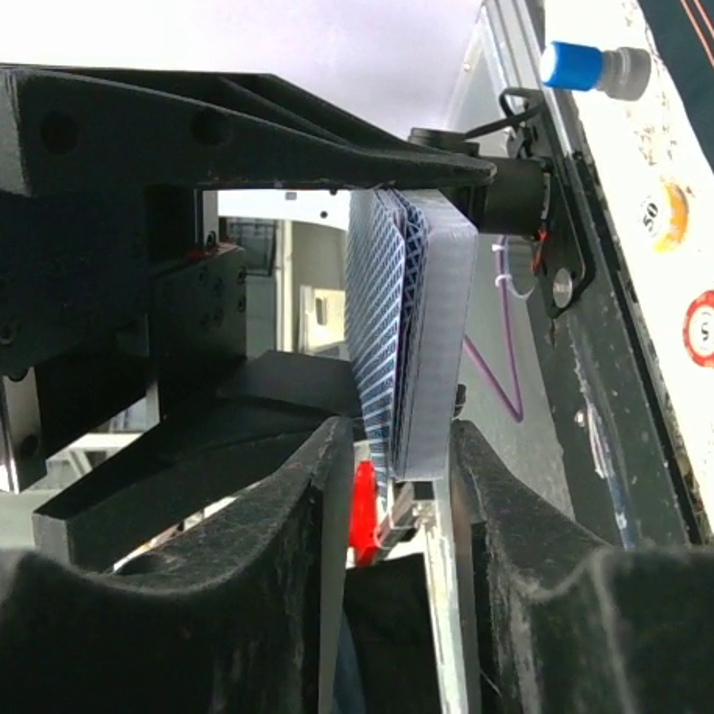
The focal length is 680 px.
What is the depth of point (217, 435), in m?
0.181
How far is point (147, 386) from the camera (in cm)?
19.2
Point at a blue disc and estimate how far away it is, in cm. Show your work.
Location: (569, 61)
Edges: (542, 63), (600, 71)
Size in pixels = sqrt((600 - 542)^2 + (71 - 63)^2) = 59 px
Physical size: about 3.7 cm
Distance = focal length * physical size / size in pixels = 680 * 3.7 / 59 = 42.6 cm
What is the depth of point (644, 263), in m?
0.429
